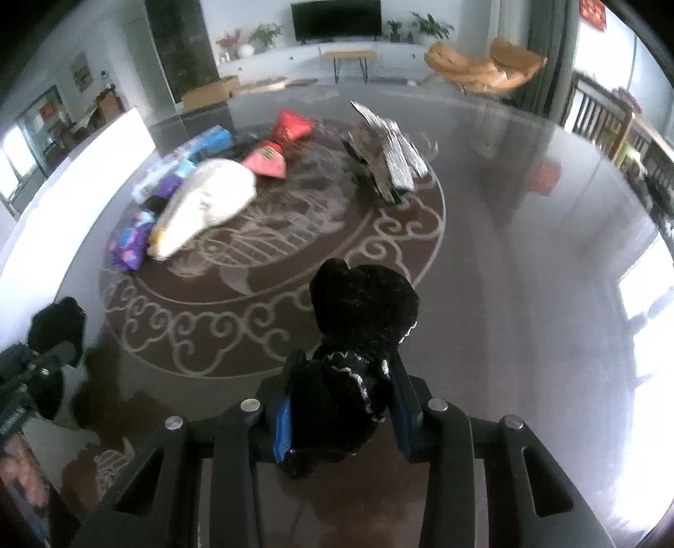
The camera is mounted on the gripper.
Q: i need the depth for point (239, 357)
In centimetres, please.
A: approximately 14.2 centimetres
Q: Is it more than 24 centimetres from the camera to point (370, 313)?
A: no
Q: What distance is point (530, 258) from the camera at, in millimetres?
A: approximately 167 millimetres
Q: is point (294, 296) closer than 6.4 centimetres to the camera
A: no
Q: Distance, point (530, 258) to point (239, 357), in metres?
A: approximately 0.224 metres
